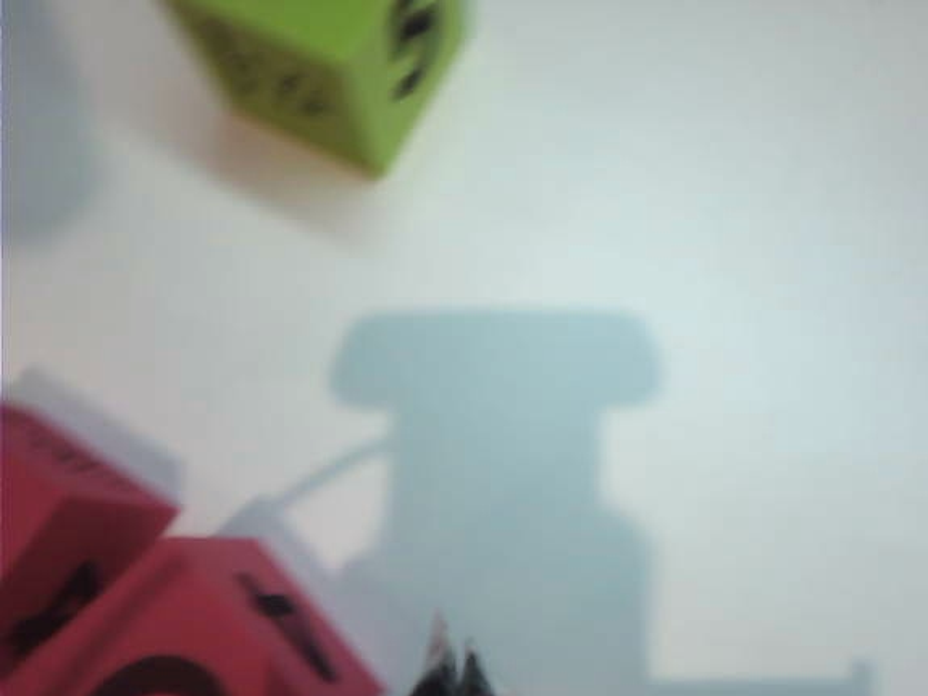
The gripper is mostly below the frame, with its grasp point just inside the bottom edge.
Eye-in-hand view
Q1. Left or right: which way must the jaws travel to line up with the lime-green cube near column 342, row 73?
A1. Left

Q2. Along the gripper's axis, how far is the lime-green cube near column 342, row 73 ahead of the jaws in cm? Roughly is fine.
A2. 11 centimetres

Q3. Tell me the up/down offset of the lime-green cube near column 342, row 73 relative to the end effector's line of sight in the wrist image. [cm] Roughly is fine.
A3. 6 centimetres up

